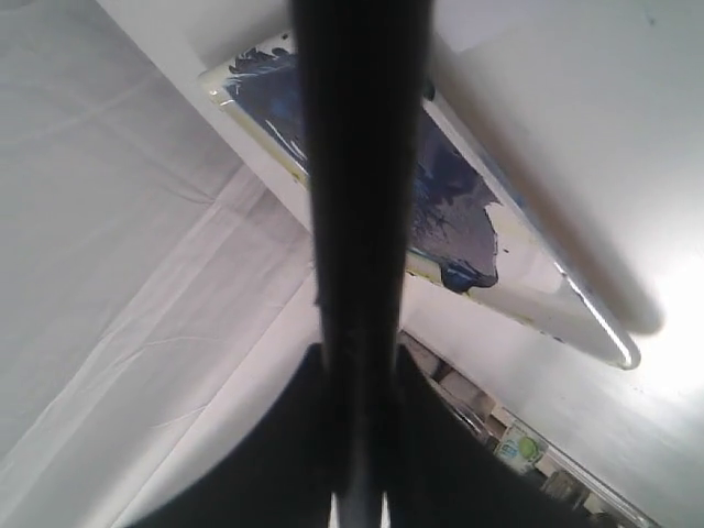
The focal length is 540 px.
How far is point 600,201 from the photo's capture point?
160 mm

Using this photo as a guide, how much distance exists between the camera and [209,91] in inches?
13.91

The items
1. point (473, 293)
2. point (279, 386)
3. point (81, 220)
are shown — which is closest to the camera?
point (473, 293)

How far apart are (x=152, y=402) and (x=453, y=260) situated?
2.102 ft

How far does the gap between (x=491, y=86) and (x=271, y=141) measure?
26.0 centimetres

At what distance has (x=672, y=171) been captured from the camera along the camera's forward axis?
0.127m

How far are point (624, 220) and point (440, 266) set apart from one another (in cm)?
19.5

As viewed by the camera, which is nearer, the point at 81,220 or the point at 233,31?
the point at 233,31

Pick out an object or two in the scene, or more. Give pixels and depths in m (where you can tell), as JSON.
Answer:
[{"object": "tray", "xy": [550, 303], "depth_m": 0.260}, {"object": "brush", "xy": [359, 165]}]

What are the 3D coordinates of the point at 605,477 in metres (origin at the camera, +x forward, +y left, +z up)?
(0.653, -0.303, -0.285)

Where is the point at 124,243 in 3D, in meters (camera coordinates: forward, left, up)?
(0.643, 0.267, -0.005)

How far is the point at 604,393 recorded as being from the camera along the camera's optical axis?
339 millimetres

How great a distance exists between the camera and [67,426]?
71.5 cm

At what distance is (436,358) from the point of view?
95.5 cm

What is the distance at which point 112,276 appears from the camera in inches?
25.74

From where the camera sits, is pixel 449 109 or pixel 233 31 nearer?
pixel 449 109

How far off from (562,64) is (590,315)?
0.469ft

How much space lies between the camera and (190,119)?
0.621 m
